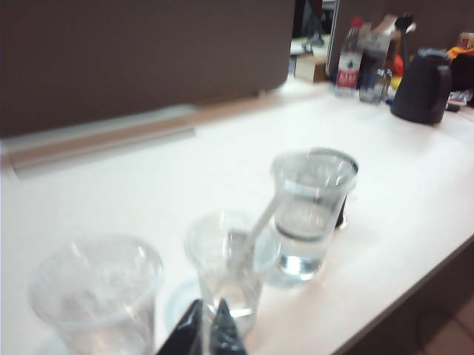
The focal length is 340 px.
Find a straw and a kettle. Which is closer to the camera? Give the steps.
Straw: at (259, 222), depth ≈ 34.4 cm
Kettle: at (422, 84), depth ≈ 87.3 cm
Comparison: 34.4 < 87.3
Answer: straw
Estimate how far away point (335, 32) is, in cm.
111.2
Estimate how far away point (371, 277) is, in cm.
44.2
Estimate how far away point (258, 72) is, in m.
1.023
